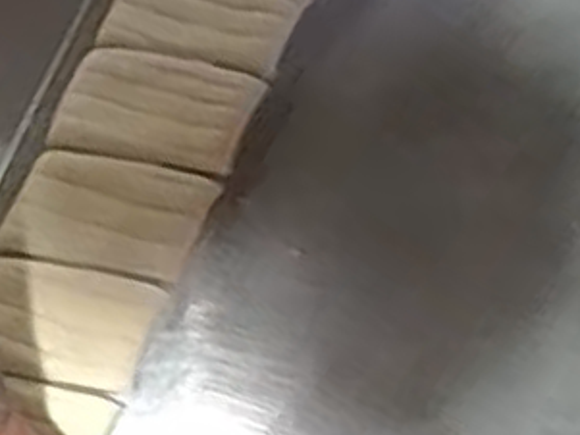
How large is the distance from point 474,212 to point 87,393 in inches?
7.97

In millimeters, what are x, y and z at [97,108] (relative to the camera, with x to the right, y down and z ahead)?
(-93, -52, 588)

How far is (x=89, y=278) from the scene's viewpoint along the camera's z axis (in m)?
0.56

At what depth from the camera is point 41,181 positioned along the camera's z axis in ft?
1.88

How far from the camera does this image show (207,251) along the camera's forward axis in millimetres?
571

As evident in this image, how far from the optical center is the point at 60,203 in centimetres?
57.0

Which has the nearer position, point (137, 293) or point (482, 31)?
point (137, 293)

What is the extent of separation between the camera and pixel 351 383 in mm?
565

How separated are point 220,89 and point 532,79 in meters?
0.16

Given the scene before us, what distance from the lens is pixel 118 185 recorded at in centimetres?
57.5

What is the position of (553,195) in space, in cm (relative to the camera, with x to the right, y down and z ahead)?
(12.6, -1.0, 60.1)

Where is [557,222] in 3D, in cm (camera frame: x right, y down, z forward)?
(12.7, 0.2, 59.7)

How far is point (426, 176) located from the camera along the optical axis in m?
0.60

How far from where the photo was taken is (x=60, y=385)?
21.30 inches

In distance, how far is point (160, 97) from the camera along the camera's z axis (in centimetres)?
59.1

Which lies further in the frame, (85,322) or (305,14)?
(305,14)

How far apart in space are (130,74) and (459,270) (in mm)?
183

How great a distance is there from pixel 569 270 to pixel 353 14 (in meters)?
0.17

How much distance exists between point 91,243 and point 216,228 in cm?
5.9

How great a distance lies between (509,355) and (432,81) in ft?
0.46
